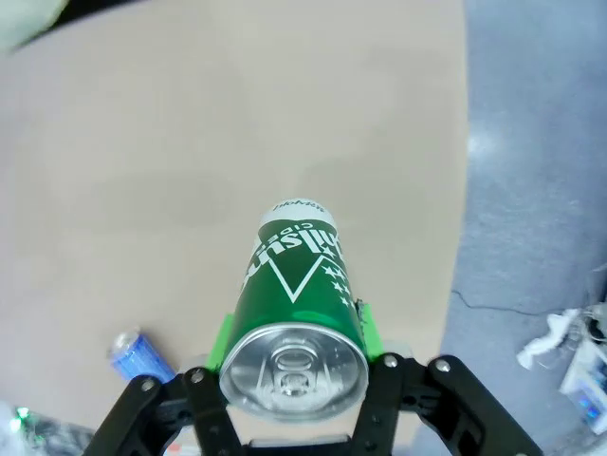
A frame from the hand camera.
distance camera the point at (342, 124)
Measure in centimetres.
29.3
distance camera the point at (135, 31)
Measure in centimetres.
25.6
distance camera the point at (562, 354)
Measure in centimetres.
147.2
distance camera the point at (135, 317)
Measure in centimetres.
36.5
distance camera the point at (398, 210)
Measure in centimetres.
32.2
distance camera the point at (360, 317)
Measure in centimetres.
13.2
